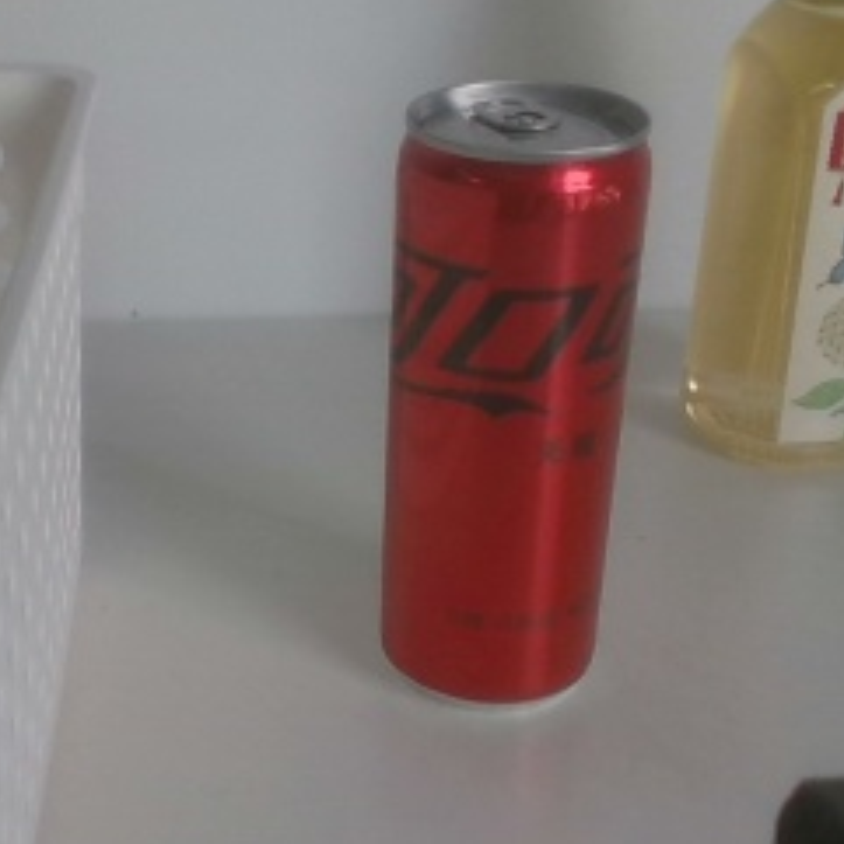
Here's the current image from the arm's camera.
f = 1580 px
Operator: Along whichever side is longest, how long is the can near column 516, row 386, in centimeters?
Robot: close to 15.0 cm
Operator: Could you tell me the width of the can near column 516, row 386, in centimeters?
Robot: About 5.2 cm.
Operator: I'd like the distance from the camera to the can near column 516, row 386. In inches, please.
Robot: Estimated at 13.7 in.
